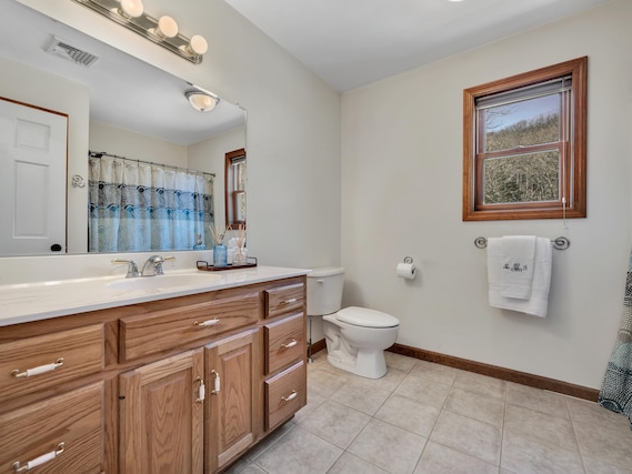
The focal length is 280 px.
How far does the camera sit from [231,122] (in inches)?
68.6

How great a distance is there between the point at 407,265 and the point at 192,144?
1.75 m

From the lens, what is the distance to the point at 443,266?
7.21 feet

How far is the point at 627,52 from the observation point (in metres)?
1.59

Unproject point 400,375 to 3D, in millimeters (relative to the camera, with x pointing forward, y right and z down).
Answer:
(2062, 627, 1026)

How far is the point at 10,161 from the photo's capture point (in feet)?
3.46

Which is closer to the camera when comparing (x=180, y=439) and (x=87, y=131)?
(x=180, y=439)

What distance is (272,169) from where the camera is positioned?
201 cm

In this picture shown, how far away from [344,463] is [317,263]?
55.4 inches

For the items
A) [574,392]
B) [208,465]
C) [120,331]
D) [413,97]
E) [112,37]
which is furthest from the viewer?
[413,97]

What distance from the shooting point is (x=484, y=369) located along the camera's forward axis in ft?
6.68

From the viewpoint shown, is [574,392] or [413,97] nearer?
[574,392]

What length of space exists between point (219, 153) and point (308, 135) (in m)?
0.89

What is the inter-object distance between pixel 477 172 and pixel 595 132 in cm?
67

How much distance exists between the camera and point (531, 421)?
1.53 m

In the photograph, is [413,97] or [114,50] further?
[413,97]

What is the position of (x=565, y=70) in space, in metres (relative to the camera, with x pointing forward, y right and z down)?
(1.76, 1.61, -1.07)

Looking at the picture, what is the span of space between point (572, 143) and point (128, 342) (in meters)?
2.56

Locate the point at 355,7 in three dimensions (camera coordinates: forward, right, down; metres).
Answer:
(1.70, 0.25, -1.40)

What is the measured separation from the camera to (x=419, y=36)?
194cm

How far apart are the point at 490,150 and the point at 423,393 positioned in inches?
71.4

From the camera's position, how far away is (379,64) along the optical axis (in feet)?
7.47

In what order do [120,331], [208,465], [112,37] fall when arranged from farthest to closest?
[112,37] → [208,465] → [120,331]
